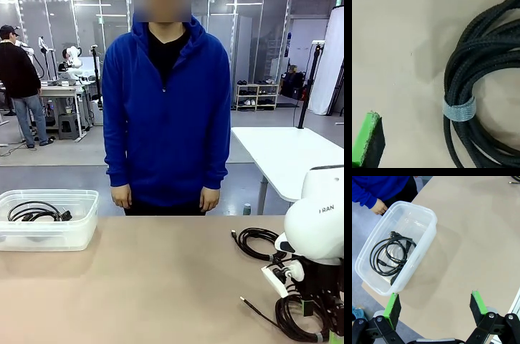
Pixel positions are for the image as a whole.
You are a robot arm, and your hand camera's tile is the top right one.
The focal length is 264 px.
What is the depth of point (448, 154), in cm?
19.3
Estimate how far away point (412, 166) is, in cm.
21.1
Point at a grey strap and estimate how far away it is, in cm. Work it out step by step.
Position in the image: (460, 110)
Opposite edges: (443, 111), (475, 108)
Span in the image = sqrt((475 - 443)**2 + (111 - 108)**2) = 32 px
Physical span ~ 1.9 cm
Depth = focal length * physical span / span in the image = 264 * 1.9 / 32 = 15.7 cm
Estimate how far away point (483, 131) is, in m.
0.167
